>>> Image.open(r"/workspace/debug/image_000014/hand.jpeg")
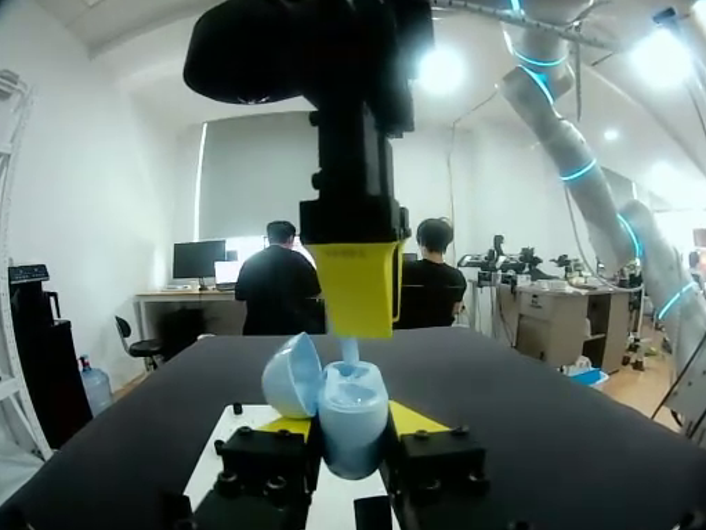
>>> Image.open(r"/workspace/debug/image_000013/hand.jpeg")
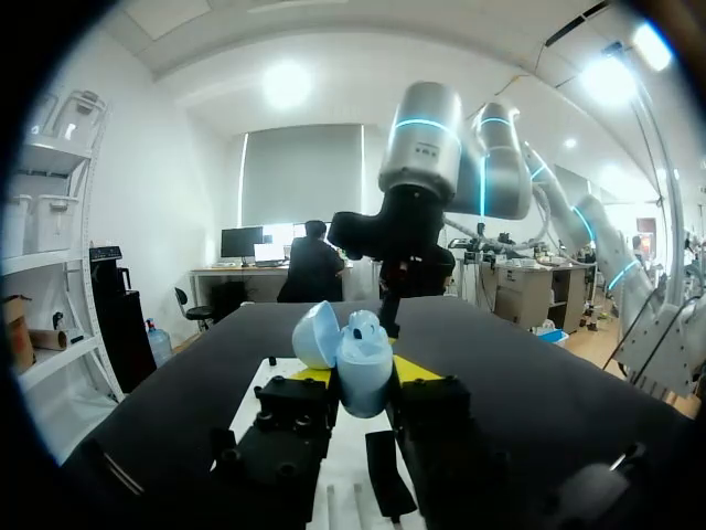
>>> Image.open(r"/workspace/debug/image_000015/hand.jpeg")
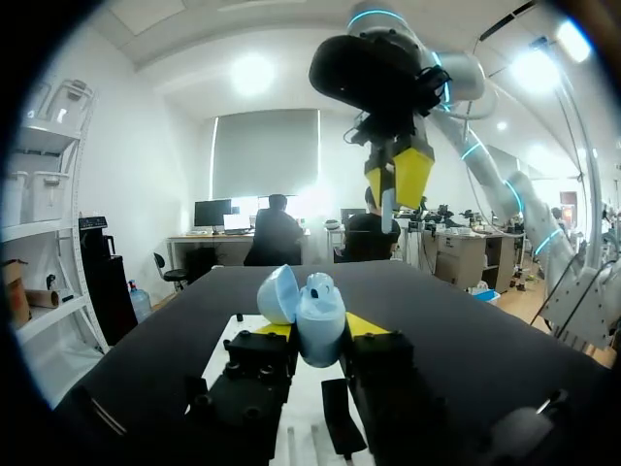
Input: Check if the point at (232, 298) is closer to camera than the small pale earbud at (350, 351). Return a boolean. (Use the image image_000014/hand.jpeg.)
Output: false
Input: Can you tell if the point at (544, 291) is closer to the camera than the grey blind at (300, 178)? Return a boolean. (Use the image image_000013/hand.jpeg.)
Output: true
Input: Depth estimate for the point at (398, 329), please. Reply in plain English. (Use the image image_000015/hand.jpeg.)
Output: That's 27 centimetres.
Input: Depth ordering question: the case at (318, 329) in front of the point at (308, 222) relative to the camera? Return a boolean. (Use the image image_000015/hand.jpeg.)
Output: true
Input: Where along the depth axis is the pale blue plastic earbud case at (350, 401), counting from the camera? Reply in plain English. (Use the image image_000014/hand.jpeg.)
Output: The pale blue plastic earbud case at (350, 401) sits about 10 centimetres away.
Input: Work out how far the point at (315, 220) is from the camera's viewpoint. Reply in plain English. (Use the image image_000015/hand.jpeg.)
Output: Roughly 268 centimetres from the viewpoint.
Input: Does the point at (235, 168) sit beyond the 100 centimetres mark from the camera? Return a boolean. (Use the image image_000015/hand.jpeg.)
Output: true
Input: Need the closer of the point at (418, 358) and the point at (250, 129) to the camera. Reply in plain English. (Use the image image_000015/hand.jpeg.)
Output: The point at (418, 358), by the look of it.
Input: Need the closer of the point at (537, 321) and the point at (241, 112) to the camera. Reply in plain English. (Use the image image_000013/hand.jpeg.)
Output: The point at (537, 321) sits closer.
